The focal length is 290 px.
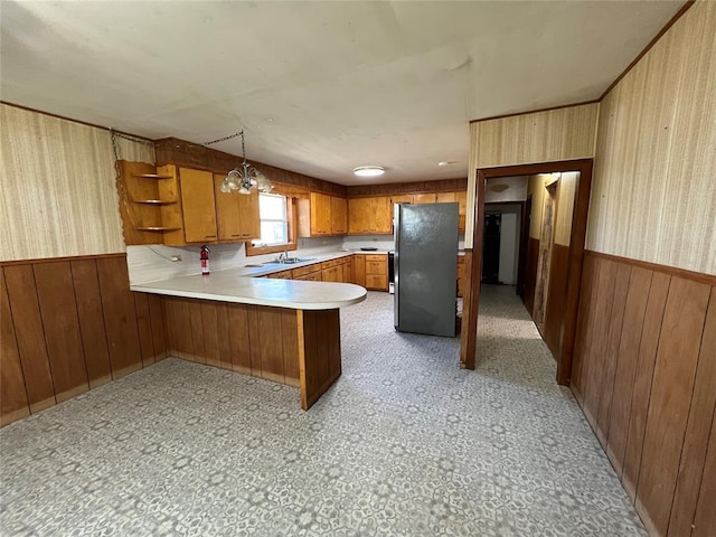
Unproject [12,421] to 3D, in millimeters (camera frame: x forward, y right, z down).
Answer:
(2232, -2653, 1174)

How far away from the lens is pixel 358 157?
3.90m

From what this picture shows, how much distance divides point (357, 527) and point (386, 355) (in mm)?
1953

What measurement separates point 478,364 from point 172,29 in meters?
3.47

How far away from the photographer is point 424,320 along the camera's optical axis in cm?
395

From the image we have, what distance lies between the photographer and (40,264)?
7.71ft

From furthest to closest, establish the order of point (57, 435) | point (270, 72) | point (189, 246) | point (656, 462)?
1. point (189, 246)
2. point (57, 435)
3. point (270, 72)
4. point (656, 462)

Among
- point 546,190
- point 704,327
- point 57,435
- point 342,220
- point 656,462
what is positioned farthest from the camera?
point 342,220

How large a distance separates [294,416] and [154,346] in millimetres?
2021

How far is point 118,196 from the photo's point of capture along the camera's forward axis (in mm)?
2814

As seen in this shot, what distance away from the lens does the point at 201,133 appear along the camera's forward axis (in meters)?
2.86

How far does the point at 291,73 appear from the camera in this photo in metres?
1.78

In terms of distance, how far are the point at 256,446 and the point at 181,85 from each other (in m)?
2.45

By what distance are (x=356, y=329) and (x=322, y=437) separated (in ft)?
7.22

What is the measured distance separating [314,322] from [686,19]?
2673 mm

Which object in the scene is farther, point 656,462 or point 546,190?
point 546,190

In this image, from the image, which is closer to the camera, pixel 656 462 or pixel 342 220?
pixel 656 462

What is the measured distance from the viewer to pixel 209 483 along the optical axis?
1666mm

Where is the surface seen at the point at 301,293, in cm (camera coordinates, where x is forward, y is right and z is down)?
(246, -48, 21)

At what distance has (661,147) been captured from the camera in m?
1.46

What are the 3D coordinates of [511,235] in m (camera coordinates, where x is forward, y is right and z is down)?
(6.92, 3.67, -0.79)

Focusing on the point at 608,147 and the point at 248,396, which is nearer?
the point at 608,147

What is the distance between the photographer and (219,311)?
9.75ft
